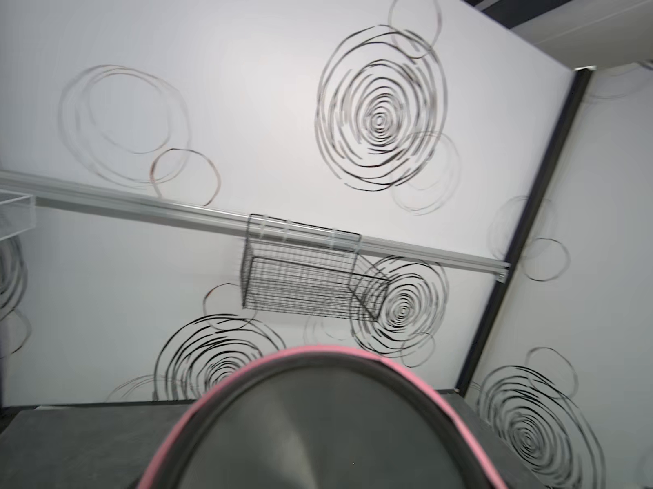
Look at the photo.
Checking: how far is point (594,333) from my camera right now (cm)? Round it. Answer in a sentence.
Relative to the camera, point (594,333) sits at a depth of 66 centimetres.
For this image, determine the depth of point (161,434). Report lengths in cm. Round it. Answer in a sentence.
In camera coordinates, point (161,434) has a depth of 54 centimetres.
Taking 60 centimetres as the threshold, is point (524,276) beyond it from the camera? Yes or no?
Yes
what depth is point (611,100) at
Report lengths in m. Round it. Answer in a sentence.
Seen from the camera, point (611,100) lies at a depth of 0.69 metres.
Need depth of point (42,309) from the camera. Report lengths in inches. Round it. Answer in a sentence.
Point (42,309) appears at a camera distance of 21 inches.
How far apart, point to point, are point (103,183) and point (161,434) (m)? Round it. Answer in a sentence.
Point (161,434) lies at a distance from point (103,183) of about 0.47 metres.
